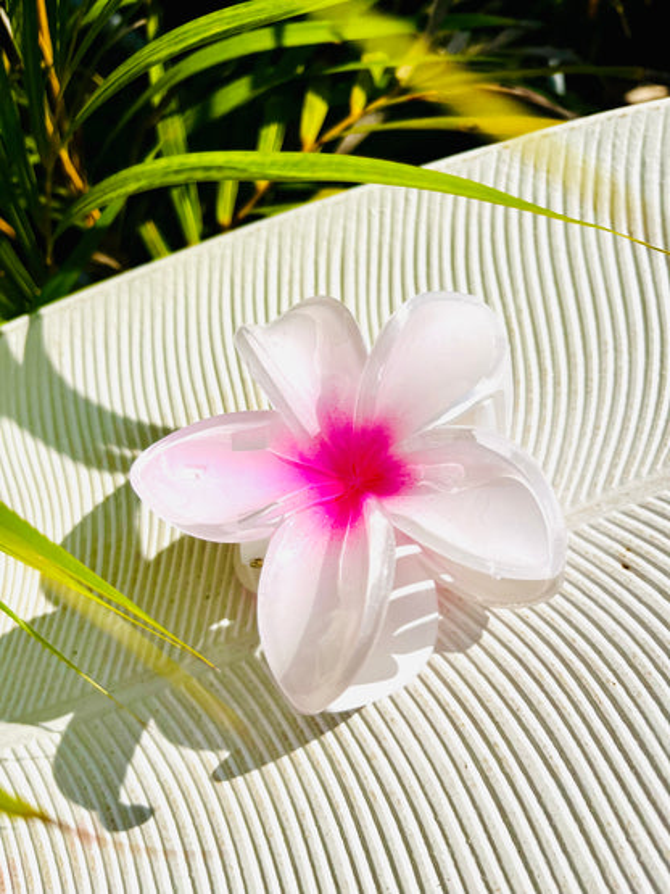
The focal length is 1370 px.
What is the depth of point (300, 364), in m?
0.25
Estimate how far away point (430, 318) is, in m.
0.25
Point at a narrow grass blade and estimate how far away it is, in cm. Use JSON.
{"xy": [305, 171], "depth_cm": 25.0}
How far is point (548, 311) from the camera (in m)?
0.30
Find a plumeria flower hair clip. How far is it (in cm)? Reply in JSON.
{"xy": [366, 490], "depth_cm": 24.4}
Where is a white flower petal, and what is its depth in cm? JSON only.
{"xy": [324, 603], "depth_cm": 23.3}
